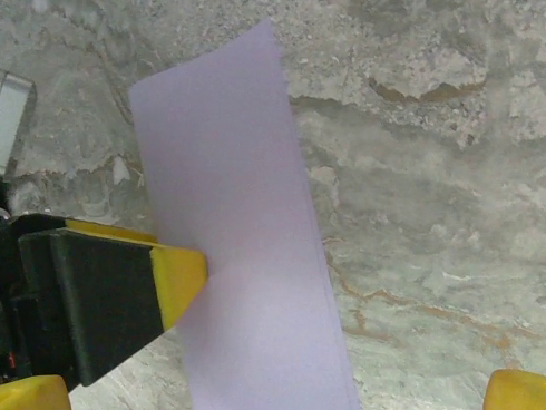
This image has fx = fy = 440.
<question>What's the depth of the sheet near 250,296 in this frame in metres?</question>
<answer>Depth: 0.211m.</answer>
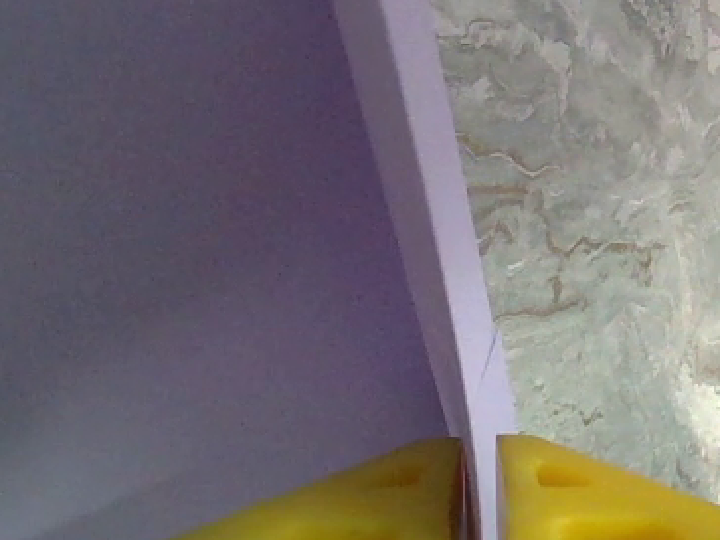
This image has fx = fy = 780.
<question>What's the depth of the paper near 119,206 in this frame in metres?</question>
<answer>Depth: 0.098m.</answer>
